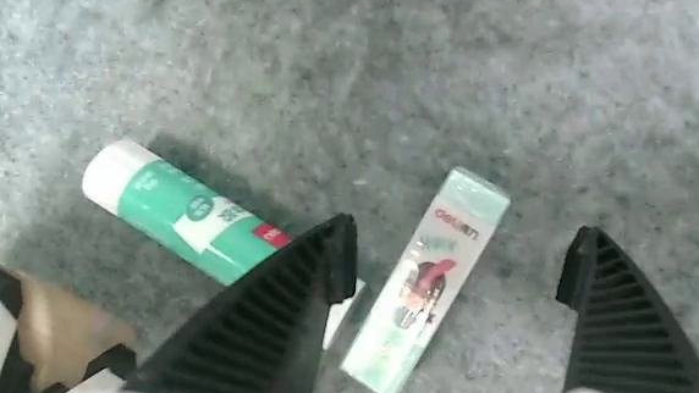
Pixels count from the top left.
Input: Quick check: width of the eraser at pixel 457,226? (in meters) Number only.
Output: 0.016
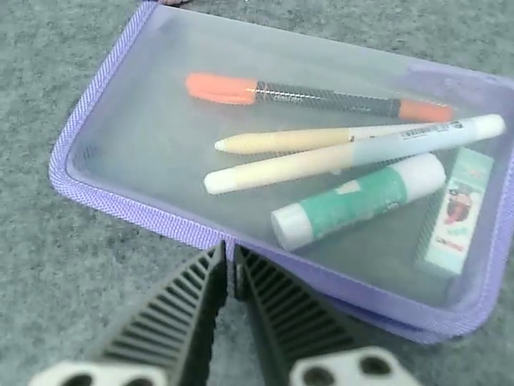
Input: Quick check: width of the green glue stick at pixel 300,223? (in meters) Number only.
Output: 0.019
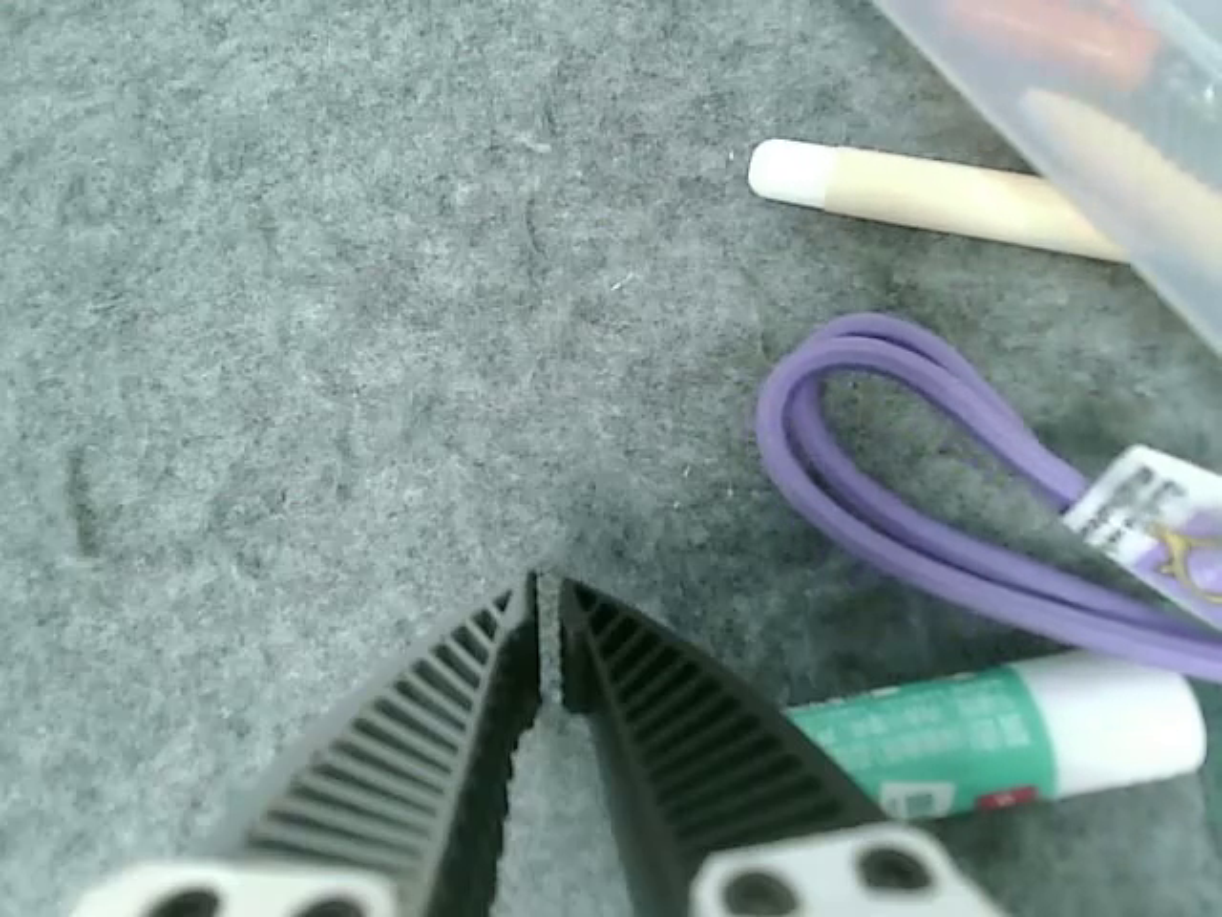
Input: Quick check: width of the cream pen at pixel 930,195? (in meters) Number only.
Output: 0.013
